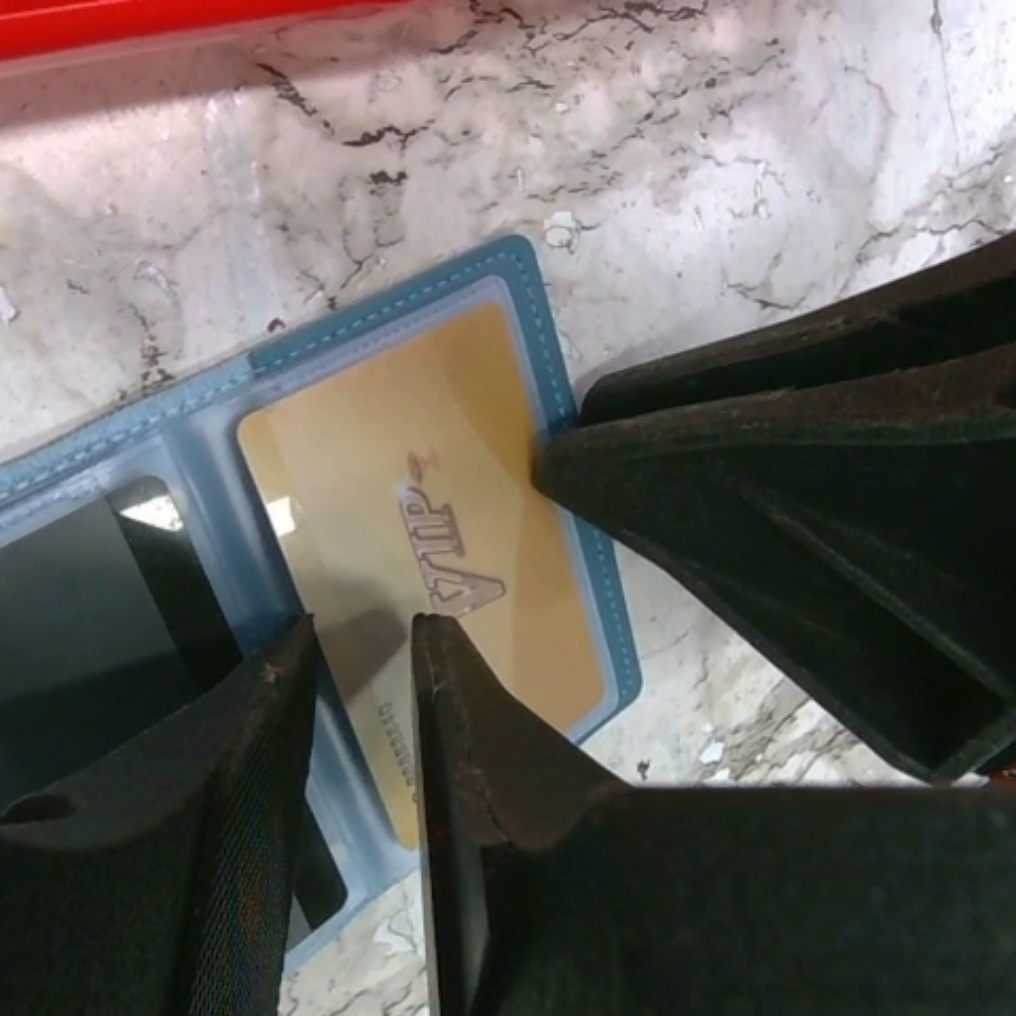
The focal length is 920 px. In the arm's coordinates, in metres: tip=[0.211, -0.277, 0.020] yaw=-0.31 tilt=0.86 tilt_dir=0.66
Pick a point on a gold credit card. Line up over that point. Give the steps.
Gold credit card: at (415, 523)
Going straight down, the gripper lands at: (337, 620)
Gap right in the image ≈ 0.016 m
Gap up in the image ≈ 0.015 m
Image right, in the arm's axes = (cos(yaw), sin(yaw)) = (cos(-0.31), sin(-0.31)) = (0.952, -0.305)
Image up, in the arm's axes = (-sin(yaw), cos(yaw)) = (0.305, 0.952)
Move = gap right * image right + gap up * image up = 0.016 * (0.952, -0.305) + 0.015 * (0.305, 0.952) = (0.020, 0.009) m
Target = tip + move = (0.211, -0.277) + (0.020, 0.009) = (0.231, -0.268) m
Distance to move = sqrt(0.020^2 + 0.009^2) = 0.022 m
Lined up before the move (within 0.02 m)? 0.022 >= 0.02, so no
